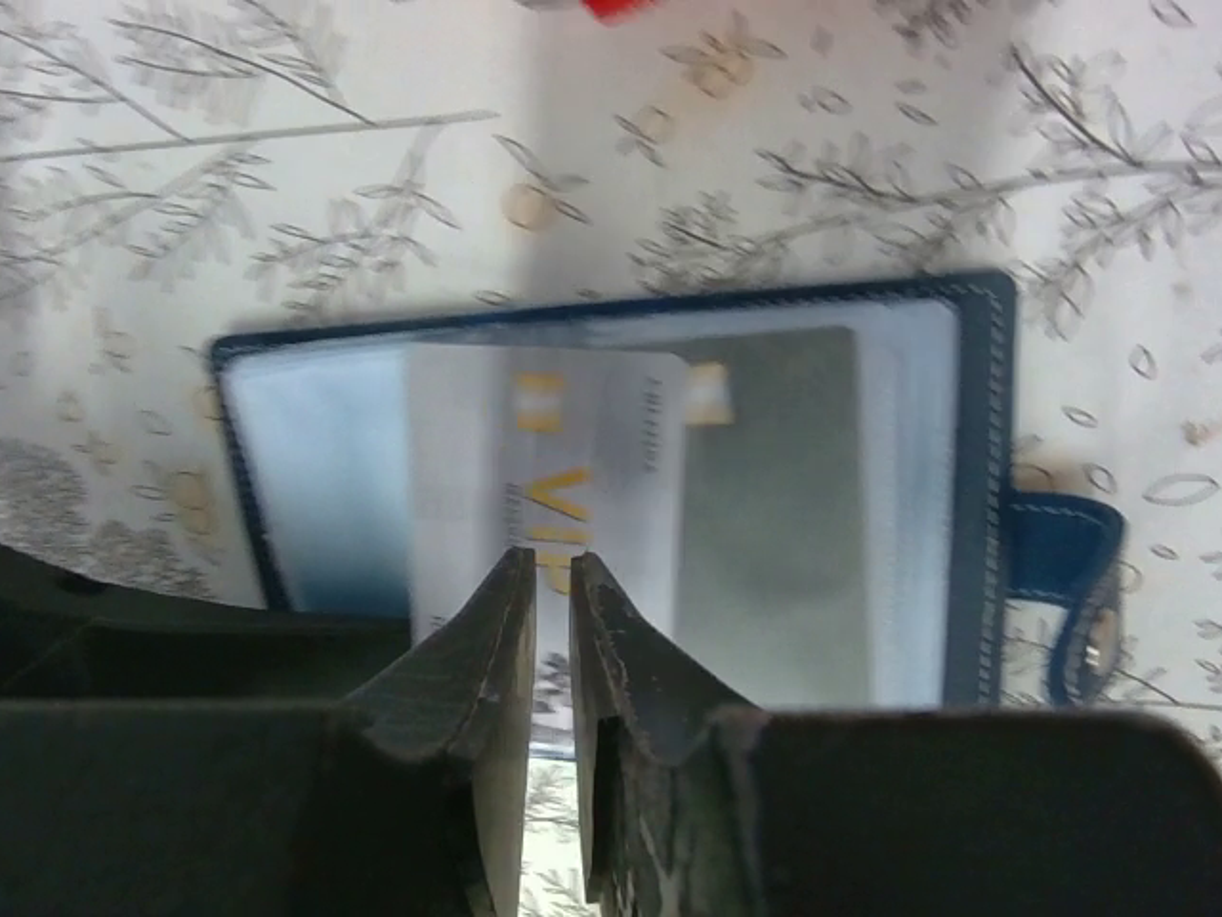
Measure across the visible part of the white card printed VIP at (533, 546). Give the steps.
Real size ≈ 5.4 cm
Endpoints: (413, 541), (676, 553)
Size in the image = √((676 − 413)² + (553 − 541)²) = 263 px
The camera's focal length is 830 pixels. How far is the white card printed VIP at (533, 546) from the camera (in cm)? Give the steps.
Distance = focal length × real size ÷ size in the image = 830 × 5.4 ÷ 263 = 17.0 cm
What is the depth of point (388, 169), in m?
0.165
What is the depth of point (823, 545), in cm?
16.2
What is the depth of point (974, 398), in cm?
14.9
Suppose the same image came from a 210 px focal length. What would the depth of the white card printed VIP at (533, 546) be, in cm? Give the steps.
Distance = focal length × real size ÷ size in the image = 210 × 5.4 ÷ 263 = 4.3 cm
